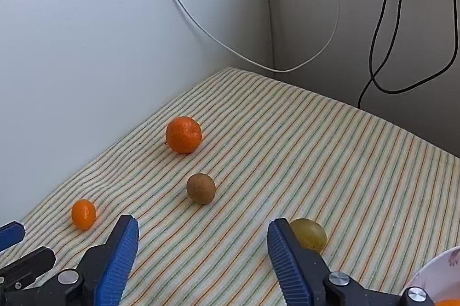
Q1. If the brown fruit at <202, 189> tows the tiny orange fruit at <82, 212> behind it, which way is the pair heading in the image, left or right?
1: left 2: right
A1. 2

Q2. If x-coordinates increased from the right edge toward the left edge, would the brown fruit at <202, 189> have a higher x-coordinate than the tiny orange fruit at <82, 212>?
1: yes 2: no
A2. 2

